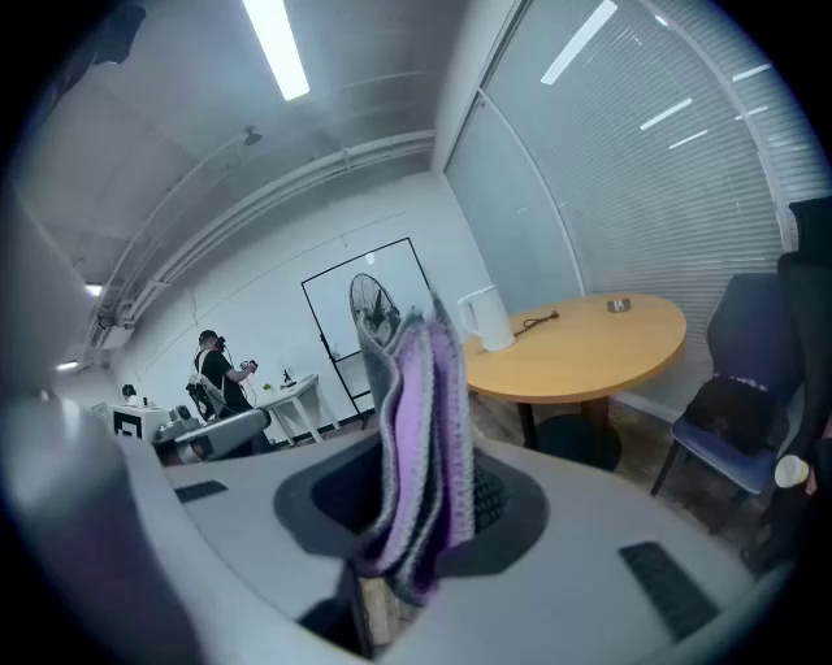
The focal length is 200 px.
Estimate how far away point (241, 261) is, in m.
2.020
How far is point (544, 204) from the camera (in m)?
1.011
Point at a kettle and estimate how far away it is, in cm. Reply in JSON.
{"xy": [485, 318], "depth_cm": 77.8}
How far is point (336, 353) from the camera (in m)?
1.949
